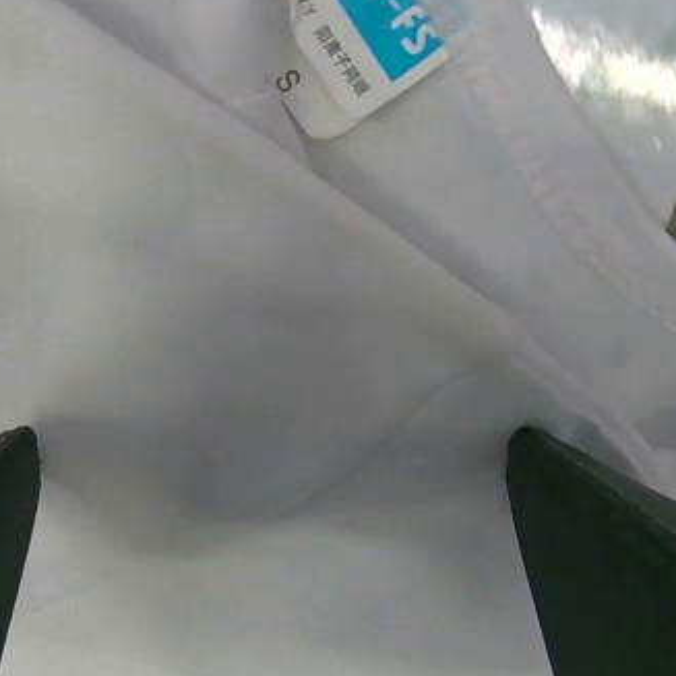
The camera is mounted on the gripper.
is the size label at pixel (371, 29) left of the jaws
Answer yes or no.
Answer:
No
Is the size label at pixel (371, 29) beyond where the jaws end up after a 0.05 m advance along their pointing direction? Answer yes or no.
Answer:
No
